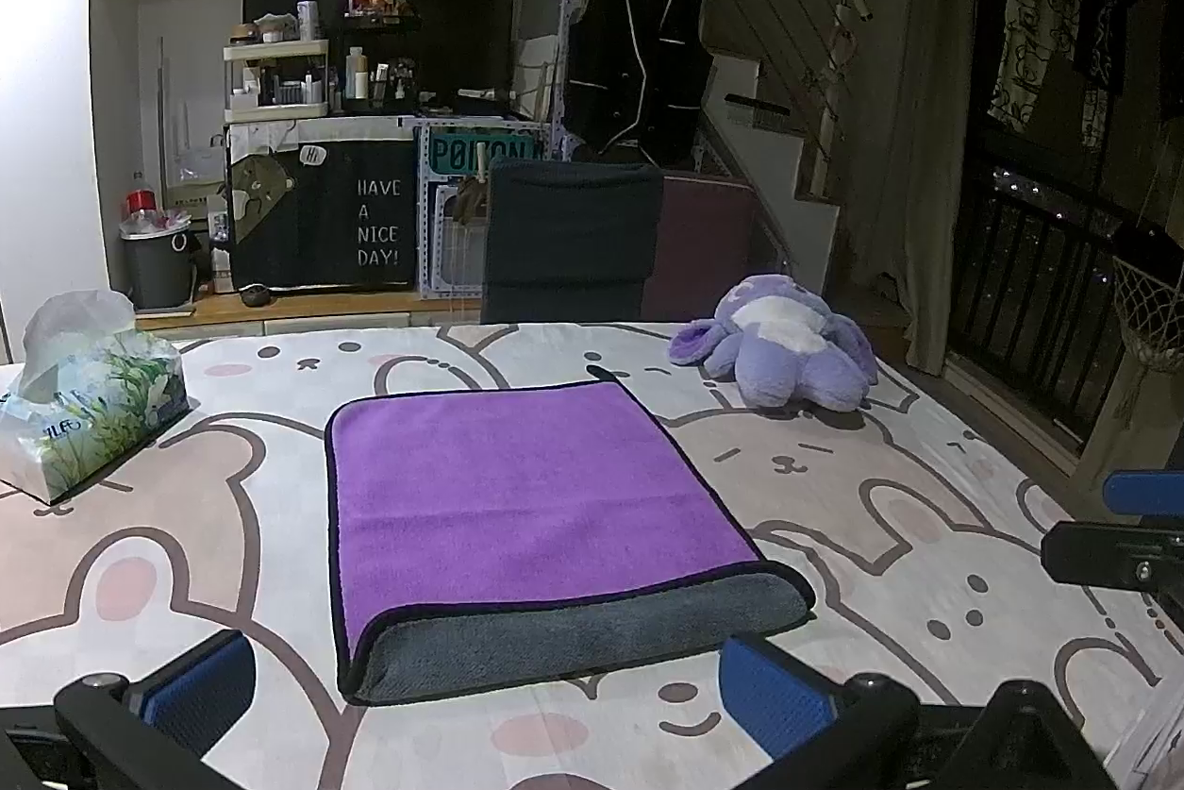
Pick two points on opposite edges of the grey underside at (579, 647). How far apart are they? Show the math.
Real size ≈ 4.1 cm
Opposite edges: (572, 604), (583, 672)
Apparent size = √((583 - 572)² + (672 - 604)²) = 69 px
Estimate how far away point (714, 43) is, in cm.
199.1
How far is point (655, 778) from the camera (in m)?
0.332
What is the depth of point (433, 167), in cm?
208.1
